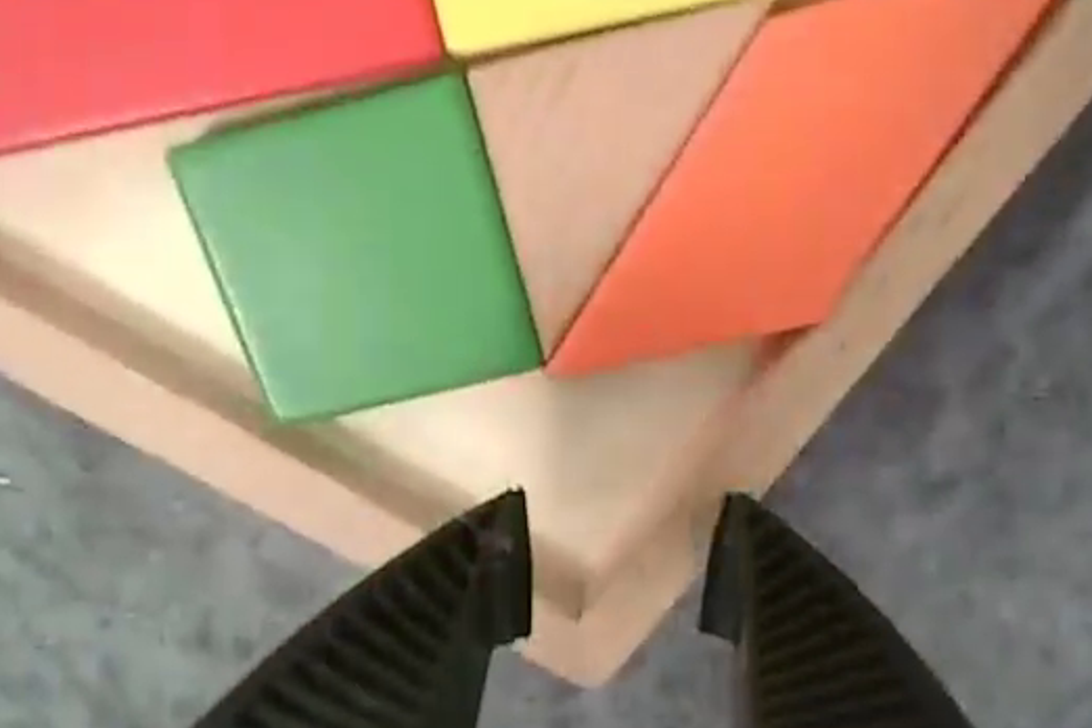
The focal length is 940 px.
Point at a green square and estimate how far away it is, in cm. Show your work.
Pixel: (350, 241)
Edge pixels: (313, 107), (395, 401)
Apparent size = √((395 − 313)² + (401 − 107)²) = 305 px
True size ≈ 3.5 cm
Depth = focal length × true size / apparent size = 940 × 3.5 / 305 = 10.8 cm
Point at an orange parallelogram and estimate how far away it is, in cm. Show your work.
Pixel: (821, 157)
Edge pixels: (722, 88), (896, 216)
Apparent size = √((896 − 722)² + (216 − 88)²) = 216 px
True size ≈ 2.5 cm
Depth = focal length × true size / apparent size = 940 × 2.5 / 216 = 10.9 cm
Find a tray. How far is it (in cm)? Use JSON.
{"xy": [929, 233], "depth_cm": 11.0}
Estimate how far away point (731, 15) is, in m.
0.102
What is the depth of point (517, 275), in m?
0.112
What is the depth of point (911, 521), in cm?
13.2
